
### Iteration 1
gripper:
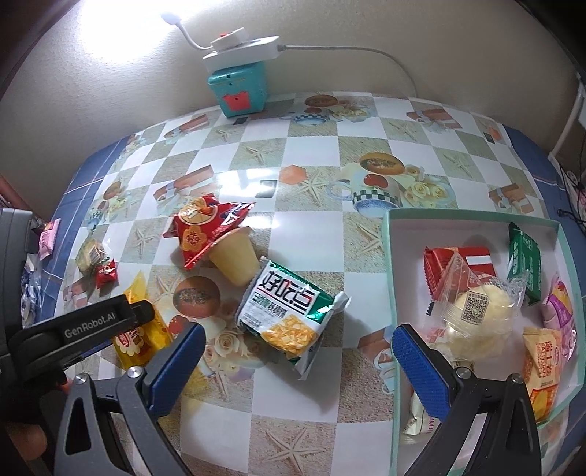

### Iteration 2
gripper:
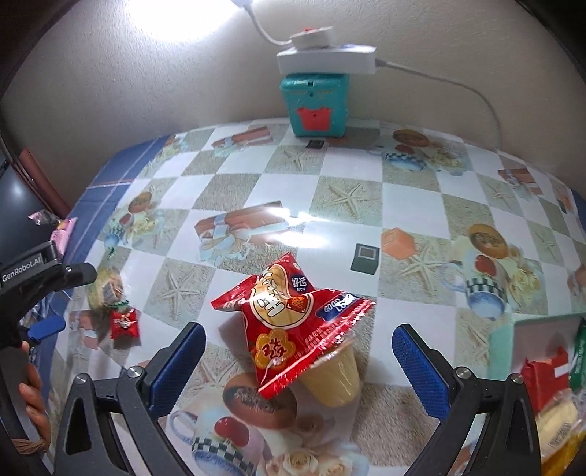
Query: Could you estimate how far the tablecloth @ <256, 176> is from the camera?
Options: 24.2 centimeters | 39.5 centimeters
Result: 24.2 centimeters
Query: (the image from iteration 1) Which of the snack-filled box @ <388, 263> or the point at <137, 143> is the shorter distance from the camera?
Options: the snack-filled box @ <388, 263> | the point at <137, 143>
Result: the snack-filled box @ <388, 263>
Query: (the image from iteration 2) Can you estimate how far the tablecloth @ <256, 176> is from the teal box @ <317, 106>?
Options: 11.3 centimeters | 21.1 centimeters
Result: 11.3 centimeters
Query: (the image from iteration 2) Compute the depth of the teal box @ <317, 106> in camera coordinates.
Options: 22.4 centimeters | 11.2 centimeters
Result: 22.4 centimeters
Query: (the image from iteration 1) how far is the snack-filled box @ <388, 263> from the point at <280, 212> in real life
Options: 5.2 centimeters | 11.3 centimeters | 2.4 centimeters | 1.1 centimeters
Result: 11.3 centimeters
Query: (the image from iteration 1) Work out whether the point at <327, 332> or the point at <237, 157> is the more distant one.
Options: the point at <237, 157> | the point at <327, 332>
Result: the point at <237, 157>
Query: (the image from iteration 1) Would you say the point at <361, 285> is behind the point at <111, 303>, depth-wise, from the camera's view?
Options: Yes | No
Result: Yes
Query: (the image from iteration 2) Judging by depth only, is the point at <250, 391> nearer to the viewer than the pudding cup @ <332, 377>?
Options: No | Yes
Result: No
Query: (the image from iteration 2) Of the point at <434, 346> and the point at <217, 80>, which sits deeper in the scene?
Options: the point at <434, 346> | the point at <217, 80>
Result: the point at <217, 80>
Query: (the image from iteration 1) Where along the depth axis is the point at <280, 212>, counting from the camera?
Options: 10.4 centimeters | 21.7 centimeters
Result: 21.7 centimeters
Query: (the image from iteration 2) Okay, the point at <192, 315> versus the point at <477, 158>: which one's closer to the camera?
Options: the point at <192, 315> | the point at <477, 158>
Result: the point at <192, 315>
